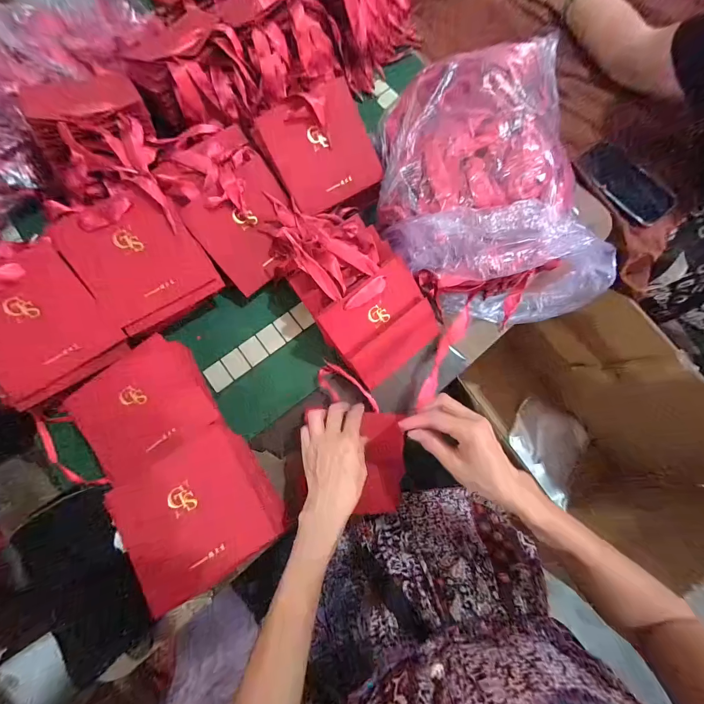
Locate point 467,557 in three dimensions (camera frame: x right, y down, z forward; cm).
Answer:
(15.8, 28.0, 43.2)

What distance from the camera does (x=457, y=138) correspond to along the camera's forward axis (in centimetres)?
40.1

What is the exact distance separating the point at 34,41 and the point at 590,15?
3.052ft

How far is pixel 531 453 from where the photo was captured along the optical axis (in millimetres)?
894

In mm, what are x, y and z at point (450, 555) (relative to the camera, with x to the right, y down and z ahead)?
(136, 281, 437)

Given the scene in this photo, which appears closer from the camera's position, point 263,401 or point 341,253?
point 341,253

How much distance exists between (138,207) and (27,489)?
0.44 meters

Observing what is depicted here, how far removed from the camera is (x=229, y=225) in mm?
444

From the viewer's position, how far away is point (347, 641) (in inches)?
14.73

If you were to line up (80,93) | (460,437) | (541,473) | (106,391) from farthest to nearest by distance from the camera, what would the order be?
1. (541,473)
2. (80,93)
3. (106,391)
4. (460,437)

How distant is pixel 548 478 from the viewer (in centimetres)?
88.2

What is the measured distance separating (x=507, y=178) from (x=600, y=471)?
0.84 m

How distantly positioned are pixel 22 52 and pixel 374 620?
0.91m

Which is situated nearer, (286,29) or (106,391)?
(106,391)

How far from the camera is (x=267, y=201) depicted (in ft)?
1.49

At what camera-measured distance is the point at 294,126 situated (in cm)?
43.2

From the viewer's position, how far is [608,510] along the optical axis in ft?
2.81

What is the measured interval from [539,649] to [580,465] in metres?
0.79

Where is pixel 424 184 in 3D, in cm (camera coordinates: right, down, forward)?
(9.6, -22.0, 41.6)

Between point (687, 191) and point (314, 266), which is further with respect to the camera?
point (687, 191)

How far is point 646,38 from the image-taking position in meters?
0.53

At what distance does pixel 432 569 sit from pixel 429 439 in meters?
0.20

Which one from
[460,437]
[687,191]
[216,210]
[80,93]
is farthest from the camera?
[687,191]
